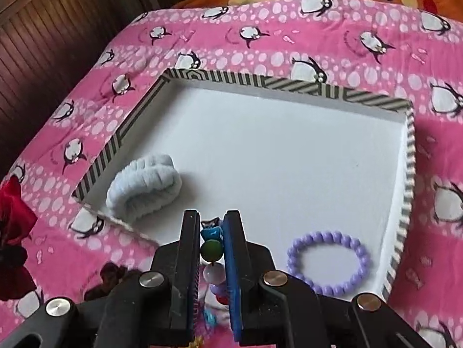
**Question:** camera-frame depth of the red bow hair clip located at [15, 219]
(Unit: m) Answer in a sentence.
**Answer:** The red bow hair clip located at [15, 219] lies at roughly 0.196 metres from the camera.

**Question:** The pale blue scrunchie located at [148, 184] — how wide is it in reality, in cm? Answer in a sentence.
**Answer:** The estimated width of the pale blue scrunchie located at [148, 184] is 5.6 centimetres.

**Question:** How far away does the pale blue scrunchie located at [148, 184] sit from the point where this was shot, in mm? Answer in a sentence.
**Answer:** The pale blue scrunchie located at [148, 184] has a depth from the camera of 294 millimetres.

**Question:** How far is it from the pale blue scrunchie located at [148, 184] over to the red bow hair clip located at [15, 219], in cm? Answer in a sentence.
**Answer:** As the crow flies, the pale blue scrunchie located at [148, 184] to the red bow hair clip located at [15, 219] is 13.5 centimetres.

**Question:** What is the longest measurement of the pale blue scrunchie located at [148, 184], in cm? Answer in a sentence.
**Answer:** The longest measurement of the pale blue scrunchie located at [148, 184] is around 8.0 centimetres.

